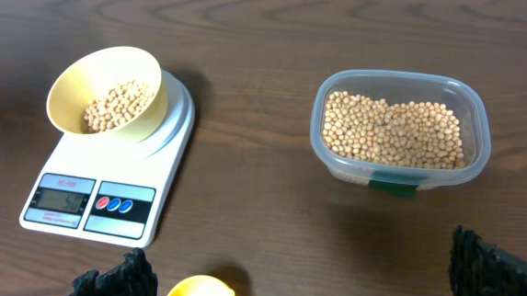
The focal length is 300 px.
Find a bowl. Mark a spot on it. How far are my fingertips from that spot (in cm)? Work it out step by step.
Where the fingertips would meet: at (290, 273), depth ≈ 9.5 cm
Bowl: at (117, 64), depth ≈ 34.3 cm
Ahead = object depth − fingertip depth = 34.3 − 9.5 = 24.8 cm
Right of the fingertips ≈ -20.1 cm
Down from the fingertips ≈ -15.0 cm
Distance = √(ahead² + right² + down²) = √(24.8² + (-20.1)² + (-15.0)²) = 35.3 cm
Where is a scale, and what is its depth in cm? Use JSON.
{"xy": [101, 188], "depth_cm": 32.3}
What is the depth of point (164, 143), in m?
0.336
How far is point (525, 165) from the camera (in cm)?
32.7
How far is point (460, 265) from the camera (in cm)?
8.6
